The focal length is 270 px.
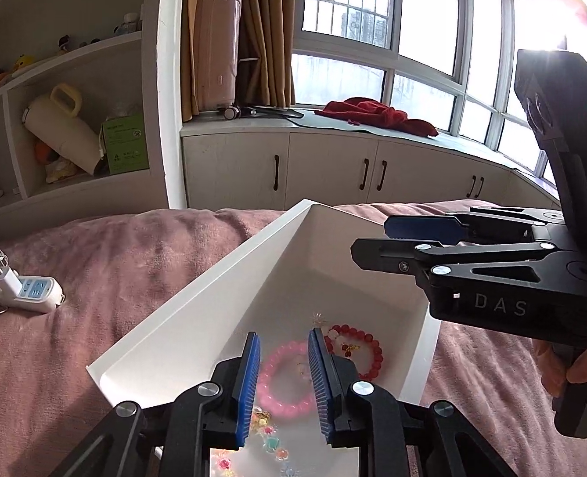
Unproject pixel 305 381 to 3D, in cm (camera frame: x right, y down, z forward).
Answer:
(1.3, 13.3, 22.8)

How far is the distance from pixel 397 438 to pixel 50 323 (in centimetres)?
39.9

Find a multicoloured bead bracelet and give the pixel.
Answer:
[256,473]

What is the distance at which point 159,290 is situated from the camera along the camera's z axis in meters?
0.303

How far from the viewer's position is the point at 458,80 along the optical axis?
1.489m

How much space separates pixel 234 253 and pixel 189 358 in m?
0.098

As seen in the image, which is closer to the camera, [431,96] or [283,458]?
[283,458]

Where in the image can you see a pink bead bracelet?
(278, 395)

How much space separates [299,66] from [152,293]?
1438 millimetres

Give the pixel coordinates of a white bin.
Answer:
(207, 292)

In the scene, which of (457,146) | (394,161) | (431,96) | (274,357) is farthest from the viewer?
(431,96)

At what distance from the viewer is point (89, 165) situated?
44.1 centimetres

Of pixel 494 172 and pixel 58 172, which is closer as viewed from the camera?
pixel 58 172

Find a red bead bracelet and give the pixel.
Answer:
[359, 350]

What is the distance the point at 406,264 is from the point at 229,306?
0.163 meters

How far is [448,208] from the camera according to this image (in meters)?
0.577

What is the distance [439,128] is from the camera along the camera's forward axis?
171.0cm

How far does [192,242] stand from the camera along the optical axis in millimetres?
389

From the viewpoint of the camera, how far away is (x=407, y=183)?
1095 mm

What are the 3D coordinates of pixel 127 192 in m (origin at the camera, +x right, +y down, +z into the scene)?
(-0.350, -0.109, 0.491)

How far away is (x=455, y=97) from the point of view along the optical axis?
1.590 m
